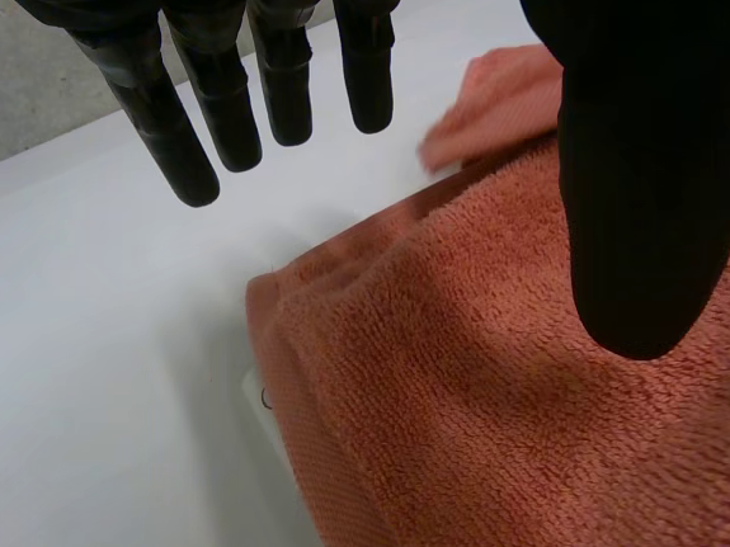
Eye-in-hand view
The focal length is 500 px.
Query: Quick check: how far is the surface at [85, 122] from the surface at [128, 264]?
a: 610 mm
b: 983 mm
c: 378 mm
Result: c
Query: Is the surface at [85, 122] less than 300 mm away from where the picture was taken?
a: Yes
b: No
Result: b
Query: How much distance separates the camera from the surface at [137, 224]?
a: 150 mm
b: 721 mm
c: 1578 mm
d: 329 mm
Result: d
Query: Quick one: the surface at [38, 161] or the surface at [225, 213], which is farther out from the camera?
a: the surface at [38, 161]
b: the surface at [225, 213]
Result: a
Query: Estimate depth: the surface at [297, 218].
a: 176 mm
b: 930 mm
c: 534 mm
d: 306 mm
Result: d
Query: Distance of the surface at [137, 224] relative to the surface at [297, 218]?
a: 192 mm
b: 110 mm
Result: b
